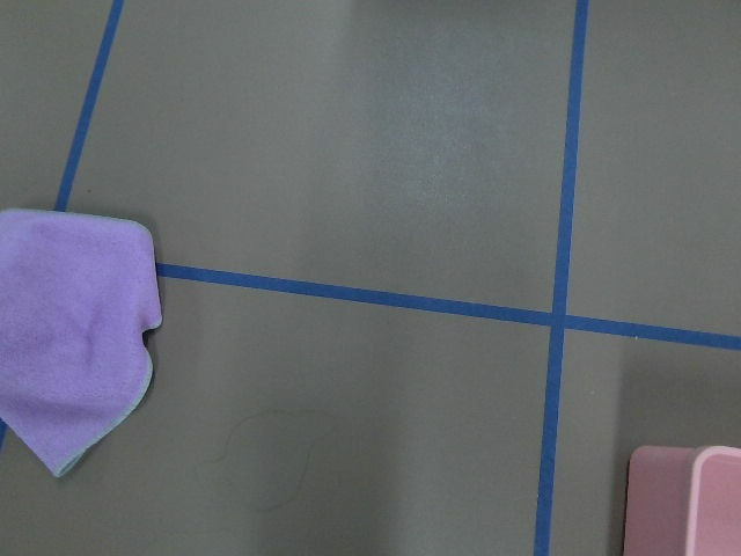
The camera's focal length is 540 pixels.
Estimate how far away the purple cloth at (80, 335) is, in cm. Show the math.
Actual size ≈ 17.4 cm
Edges: (80, 214), (80, 455)
Size in pixels = 455 - 214 = 241 px
Distance from the camera = focal length · actual size / size in pixels = 540 · 17.4 / 241 = 39.0 cm
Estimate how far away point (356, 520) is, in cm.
37.5
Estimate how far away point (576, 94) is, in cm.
43.0
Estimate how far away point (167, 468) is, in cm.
38.8
